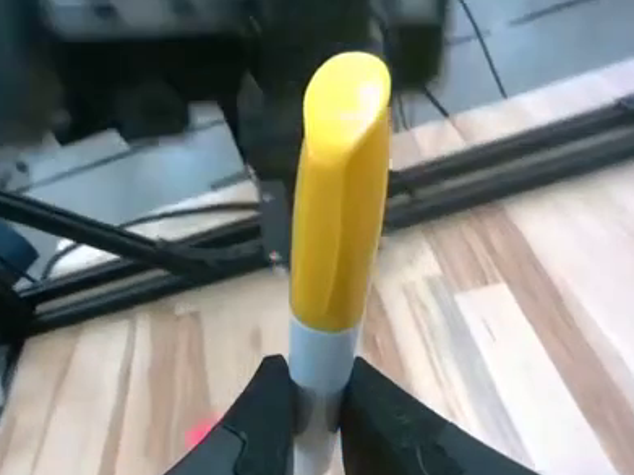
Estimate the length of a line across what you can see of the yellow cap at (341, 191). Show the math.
Physical span ≈ 1.1 cm
Endpoints: (297, 188), (385, 195)
Apparent span = sqrt((385 - 297)^2 + (195 - 188)^2) = 88 px
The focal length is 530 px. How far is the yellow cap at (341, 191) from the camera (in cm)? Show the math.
Depth = focal length * physical span / apparent span = 530 * 1.1 / 88 = 6.6 cm
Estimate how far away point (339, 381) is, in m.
0.089
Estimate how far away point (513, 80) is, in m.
2.268
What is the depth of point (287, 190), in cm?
52.7
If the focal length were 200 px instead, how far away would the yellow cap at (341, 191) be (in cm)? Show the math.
Depth = focal length * physical span / apparent span = 200 * 1.1 / 88 = 2.5 cm
